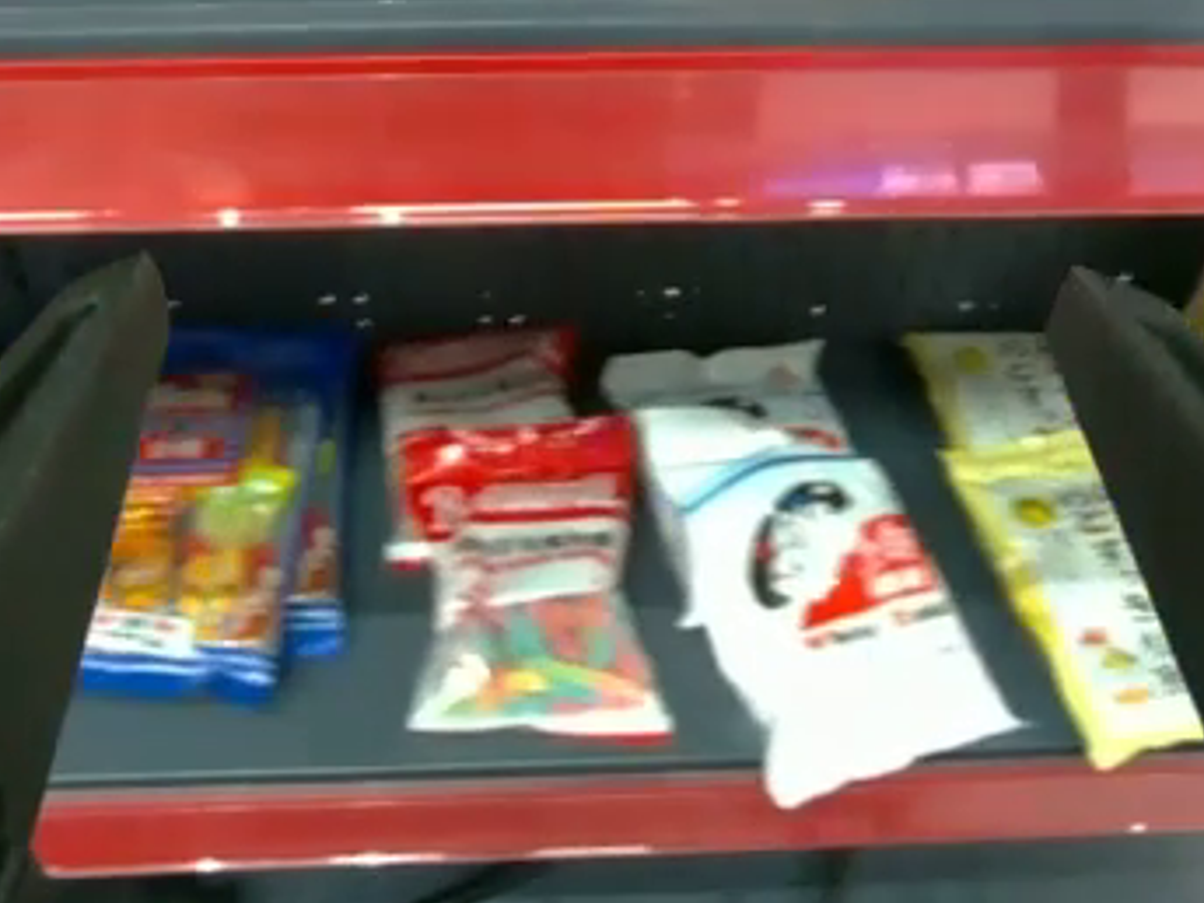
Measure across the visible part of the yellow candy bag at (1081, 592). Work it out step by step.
Actual span ≈ 16.7 cm
Opposite edges: (1012, 450), (1156, 746)
Span in the image = sqrt((1156 - 1012)^2 + (746 - 450)^2) = 329 px
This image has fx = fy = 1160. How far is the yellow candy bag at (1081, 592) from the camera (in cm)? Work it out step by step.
Distance = focal length * actual span / span in the image = 1160 * 16.7 / 329 = 58.9 cm
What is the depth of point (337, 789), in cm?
52.4
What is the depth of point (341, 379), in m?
0.661
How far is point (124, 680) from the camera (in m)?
0.539
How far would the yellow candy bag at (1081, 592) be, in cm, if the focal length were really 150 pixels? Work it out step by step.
Distance = focal length * actual span / span in the image = 150 * 16.7 / 329 = 7.6 cm
